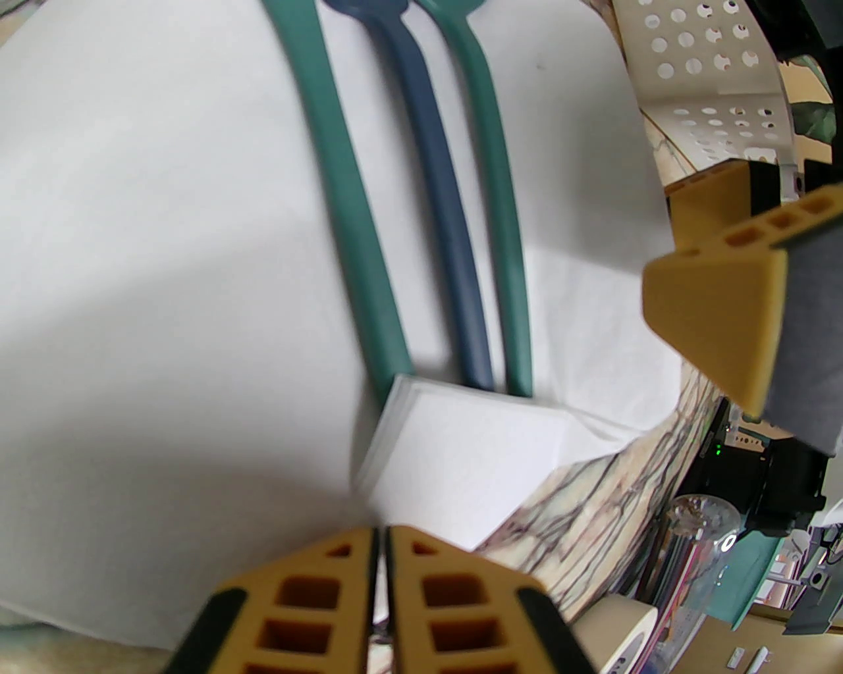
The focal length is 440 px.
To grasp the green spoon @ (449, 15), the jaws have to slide right.
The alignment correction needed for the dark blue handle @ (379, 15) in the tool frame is 0.6 cm right and 10.6 cm up.
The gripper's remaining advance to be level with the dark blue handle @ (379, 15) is 3.5 cm.
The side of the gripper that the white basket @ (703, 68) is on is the right.
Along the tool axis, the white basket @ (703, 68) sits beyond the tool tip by 9.0 cm.
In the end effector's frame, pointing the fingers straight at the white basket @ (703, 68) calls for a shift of 14.7 cm right and 12.5 cm up.
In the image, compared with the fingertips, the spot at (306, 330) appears higher.
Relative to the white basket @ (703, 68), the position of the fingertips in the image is lower.
